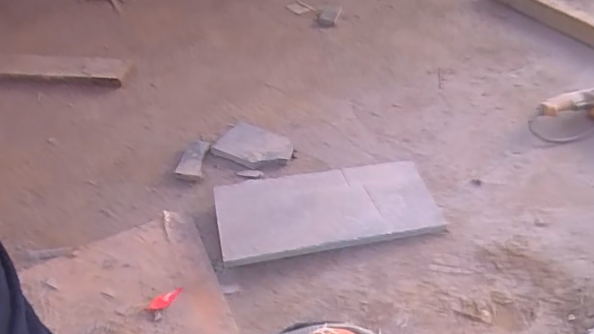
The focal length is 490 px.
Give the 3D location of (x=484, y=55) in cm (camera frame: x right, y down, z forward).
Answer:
(55.0, -32.7, 143.2)

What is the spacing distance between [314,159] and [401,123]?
247 mm

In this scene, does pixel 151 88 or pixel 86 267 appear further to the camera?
pixel 151 88

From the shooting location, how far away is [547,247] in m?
0.966

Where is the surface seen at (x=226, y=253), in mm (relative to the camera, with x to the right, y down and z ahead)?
(-131, 160, 911)

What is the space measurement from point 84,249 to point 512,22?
1400mm

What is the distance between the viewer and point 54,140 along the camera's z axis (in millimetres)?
1215

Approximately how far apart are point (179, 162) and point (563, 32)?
1.166 metres

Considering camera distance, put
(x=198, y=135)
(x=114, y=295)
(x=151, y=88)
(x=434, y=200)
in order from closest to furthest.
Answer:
(x=114, y=295), (x=434, y=200), (x=198, y=135), (x=151, y=88)

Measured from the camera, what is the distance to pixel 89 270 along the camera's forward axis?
93.2 cm

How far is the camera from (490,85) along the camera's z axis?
53.93 inches

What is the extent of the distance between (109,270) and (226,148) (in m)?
0.379

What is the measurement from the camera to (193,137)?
3.974ft

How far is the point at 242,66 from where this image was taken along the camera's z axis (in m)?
1.521

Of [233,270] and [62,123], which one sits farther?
[62,123]

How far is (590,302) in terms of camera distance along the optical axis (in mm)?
873

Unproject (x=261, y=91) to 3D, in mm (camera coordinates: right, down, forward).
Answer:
(-99, -214, 1380)

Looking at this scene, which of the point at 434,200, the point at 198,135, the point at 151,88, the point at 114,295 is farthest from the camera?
the point at 151,88

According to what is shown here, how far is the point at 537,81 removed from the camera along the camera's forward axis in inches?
53.56

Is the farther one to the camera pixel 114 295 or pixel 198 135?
pixel 198 135

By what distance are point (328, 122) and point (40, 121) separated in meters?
0.777

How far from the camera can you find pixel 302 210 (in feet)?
3.304

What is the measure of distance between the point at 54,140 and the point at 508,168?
1094mm
